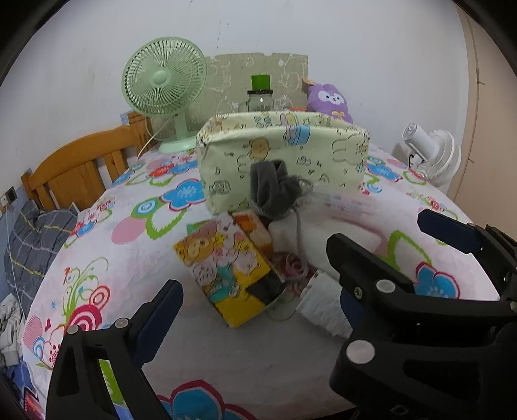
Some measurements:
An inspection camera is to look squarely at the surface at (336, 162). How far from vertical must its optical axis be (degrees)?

~90 degrees

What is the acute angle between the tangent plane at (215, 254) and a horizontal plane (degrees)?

~24 degrees

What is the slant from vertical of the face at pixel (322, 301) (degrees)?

~63 degrees

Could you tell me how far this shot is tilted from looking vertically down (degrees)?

~55 degrees

